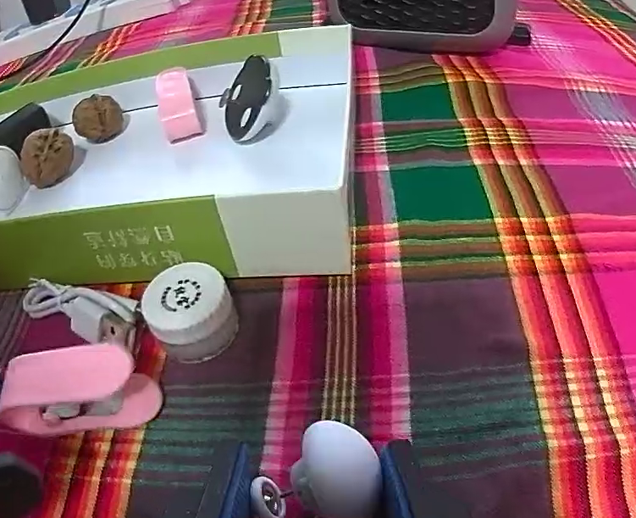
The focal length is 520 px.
(1) Distance from point [195, 214] to point [199, 504], in cm? No need to be exact. Return JSON.
Solution: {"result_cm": 9}
(2) Give me the depth of point [50, 411]. Give it in cm. No need to be exact. Return JSON.
Solution: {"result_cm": 13}
(3) Tell me how far it is between point [225, 342] and point [448, 74]. Give it in cm. No need to be exact. Return JSON.
Solution: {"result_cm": 20}
(4) At what distance from the camera does point [199, 504] appear, in cm? No need to be exact. Return JSON.
Solution: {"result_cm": 9}
(5) Does the gap between the lens and point [448, 74] exceed 55 cm? Return JSON.
Solution: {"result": false}
(6) Depth-wise, point [441, 457] or point [517, 80]: which comes first? Return JSON.
Solution: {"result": "point [441, 457]"}
